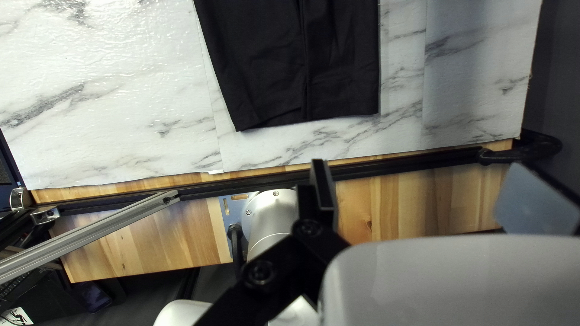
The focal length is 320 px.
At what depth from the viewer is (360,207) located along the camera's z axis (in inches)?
20.98

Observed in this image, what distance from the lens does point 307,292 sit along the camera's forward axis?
108 mm

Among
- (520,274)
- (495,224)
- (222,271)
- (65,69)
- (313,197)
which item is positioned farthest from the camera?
(222,271)

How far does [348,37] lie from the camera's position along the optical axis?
428 millimetres

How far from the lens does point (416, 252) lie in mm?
76

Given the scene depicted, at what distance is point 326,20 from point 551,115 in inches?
15.43

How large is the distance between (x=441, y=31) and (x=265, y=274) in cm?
46.1

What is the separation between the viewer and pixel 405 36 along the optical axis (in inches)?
17.12

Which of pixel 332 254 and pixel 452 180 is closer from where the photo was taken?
pixel 332 254

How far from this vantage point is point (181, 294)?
3.260 ft

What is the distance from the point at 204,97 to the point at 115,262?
1.103ft

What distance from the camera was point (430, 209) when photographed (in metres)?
0.539

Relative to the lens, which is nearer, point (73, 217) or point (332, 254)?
point (332, 254)

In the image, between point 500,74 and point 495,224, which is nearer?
point 500,74

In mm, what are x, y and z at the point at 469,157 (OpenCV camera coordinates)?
(292, -12, 492)

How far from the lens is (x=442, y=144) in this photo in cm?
49.2

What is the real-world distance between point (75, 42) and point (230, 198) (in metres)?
0.303

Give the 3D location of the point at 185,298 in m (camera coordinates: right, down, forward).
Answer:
(-0.299, 0.417, 0.995)

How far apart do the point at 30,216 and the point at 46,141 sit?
117 millimetres

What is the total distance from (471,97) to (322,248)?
18.64 inches

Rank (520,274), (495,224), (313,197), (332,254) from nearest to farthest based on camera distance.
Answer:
(520,274) < (332,254) < (313,197) < (495,224)

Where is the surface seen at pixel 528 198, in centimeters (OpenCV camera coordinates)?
(10.1, 1.4, 13.0)

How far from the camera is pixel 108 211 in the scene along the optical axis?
51.3 centimetres
